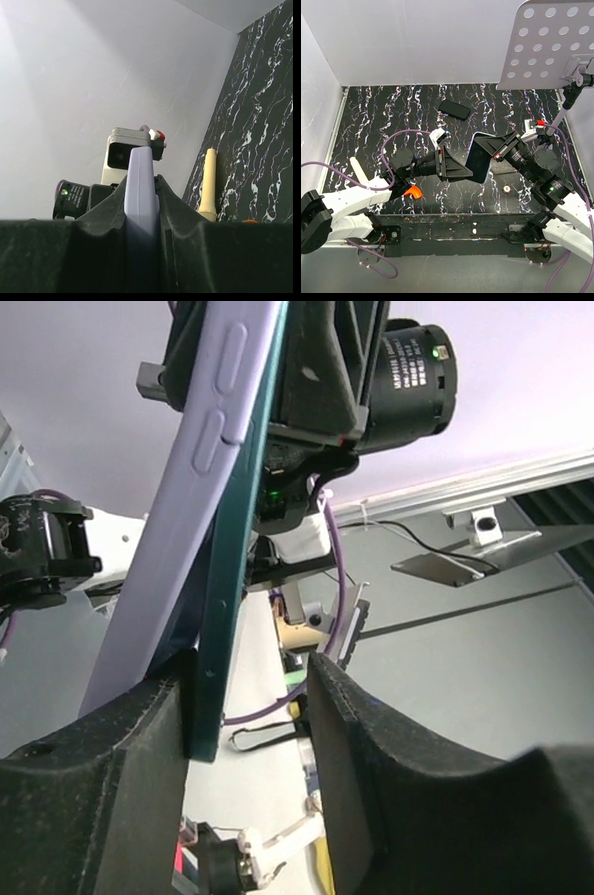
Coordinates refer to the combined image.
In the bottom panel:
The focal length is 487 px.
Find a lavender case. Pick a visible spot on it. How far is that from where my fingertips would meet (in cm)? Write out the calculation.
Where the fingertips would meet: pixel (251, 661), depth: about 14.9 cm
Lavender case: pixel (185, 462), depth: about 9.0 cm
Forward = object depth - fingertip depth = 9.0 - 14.9 = -5.9 cm
Right of the fingertips: about -1.1 cm
Down from the fingertips: about -4.4 cm
Total distance = sqrt(forward^2 + right^2 + down^2) = sqrt((-5.9)^2 + (-1.1)^2 + (-4.4)^2) = 7.4 cm
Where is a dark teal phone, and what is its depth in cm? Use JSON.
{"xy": [232, 560], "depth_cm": 10.4}
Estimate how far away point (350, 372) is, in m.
0.15
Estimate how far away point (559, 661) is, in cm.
266.7
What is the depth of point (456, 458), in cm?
72.8
